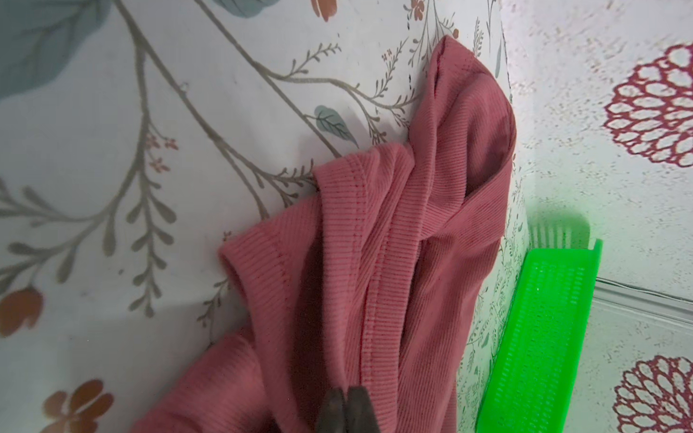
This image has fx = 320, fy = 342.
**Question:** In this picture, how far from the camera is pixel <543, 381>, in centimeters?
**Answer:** Approximately 42.7 centimeters.

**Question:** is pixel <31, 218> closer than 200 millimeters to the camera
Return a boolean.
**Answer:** True

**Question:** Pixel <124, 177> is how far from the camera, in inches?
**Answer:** Approximately 3.2 inches.

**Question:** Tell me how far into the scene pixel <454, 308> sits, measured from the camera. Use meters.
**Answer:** Approximately 0.188 meters.

